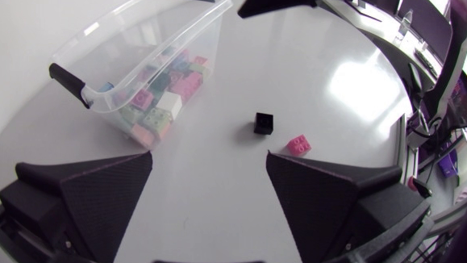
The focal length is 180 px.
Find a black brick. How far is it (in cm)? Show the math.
Location: (264, 123)
Edge pixels: (262, 135), (265, 113)
Apparent size = √((265 - 262)² + (135 - 113)²) = 22 px
Physical size ≈ 3.9 cm
Depth = focal length × physical size / apparent size = 180 × 3.9 / 22 = 31.9 cm
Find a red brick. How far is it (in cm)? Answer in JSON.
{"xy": [298, 146], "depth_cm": 28.0}
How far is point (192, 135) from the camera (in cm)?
31.9
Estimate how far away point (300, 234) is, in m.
0.06
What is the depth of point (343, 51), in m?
0.49
